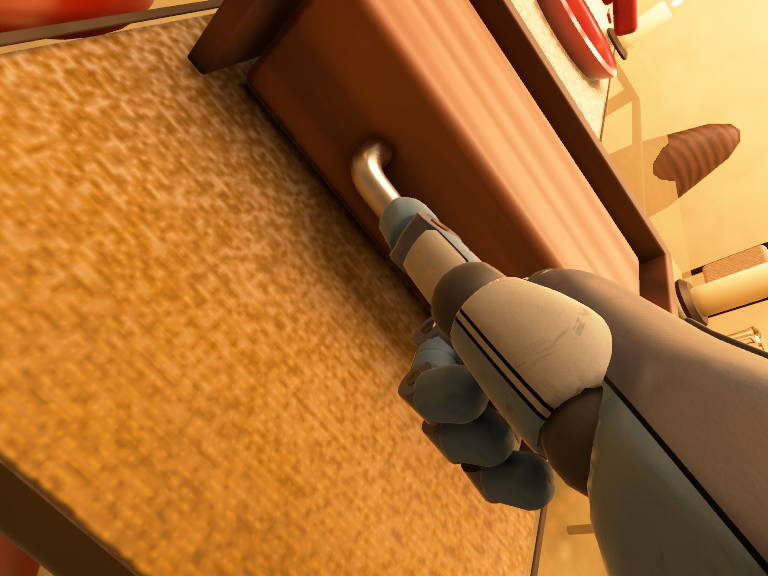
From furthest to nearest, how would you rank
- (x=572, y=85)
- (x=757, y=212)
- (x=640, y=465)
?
(x=757, y=212) → (x=572, y=85) → (x=640, y=465)

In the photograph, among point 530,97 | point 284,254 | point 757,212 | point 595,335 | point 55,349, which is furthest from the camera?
point 757,212

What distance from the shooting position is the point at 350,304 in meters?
0.270

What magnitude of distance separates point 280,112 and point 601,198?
261 mm

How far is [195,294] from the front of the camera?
206mm

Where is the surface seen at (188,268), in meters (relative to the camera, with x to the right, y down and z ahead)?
(-0.083, -0.008, 0.209)

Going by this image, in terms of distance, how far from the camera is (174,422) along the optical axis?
180mm

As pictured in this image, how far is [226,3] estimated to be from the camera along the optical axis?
0.231 metres

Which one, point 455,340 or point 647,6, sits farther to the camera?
point 647,6

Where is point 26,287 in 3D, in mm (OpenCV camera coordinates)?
(-120, 0, 164)

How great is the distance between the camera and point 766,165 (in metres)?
3.092

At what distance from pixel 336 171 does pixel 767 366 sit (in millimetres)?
244

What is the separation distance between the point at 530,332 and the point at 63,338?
15.7 cm

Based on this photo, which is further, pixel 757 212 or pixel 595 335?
pixel 757 212

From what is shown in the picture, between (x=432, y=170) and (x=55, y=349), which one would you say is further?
(x=432, y=170)

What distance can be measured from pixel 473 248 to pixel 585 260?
0.244 feet

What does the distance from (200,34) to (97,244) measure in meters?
0.149

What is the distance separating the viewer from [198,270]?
0.212 m

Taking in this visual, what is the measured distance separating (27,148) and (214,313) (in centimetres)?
9.1

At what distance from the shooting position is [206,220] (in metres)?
0.224

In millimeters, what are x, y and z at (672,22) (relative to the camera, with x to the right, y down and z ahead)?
(1703, -1567, 2883)

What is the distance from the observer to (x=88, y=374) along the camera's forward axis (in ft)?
0.546

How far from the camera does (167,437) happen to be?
6.95 inches
